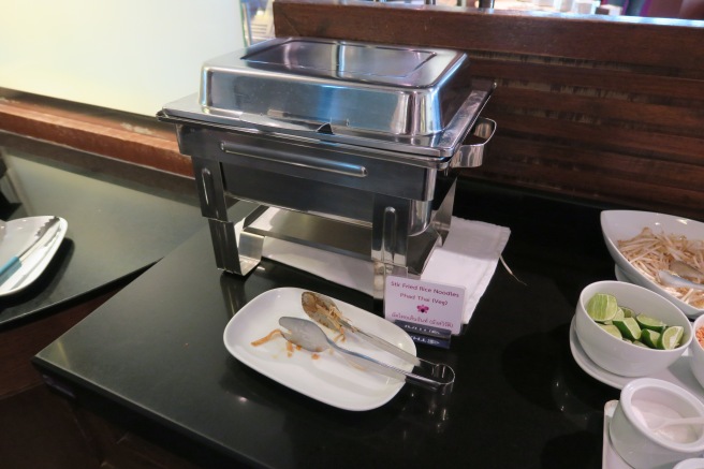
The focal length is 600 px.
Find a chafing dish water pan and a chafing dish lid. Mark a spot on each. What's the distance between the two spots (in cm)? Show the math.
Chafing dish water pan: at (332, 147), depth: about 80.0 cm
Chafing dish lid: at (340, 92), depth: about 80.2 cm
Difference across the image: about 7.5 cm
Depth difference = 80.2 - 80.0 = 0.2 cm
Total distance = sqrt(difference across the image^2 + depth difference^2) = sqrt(7.5^2 + 0.2^2) = 7.5 cm
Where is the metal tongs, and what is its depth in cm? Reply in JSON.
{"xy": [324, 342], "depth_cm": 86.4}
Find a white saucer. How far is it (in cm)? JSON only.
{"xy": [620, 381], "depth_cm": 80.0}
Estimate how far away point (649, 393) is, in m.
0.721
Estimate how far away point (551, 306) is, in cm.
96.2
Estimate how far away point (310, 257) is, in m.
1.057
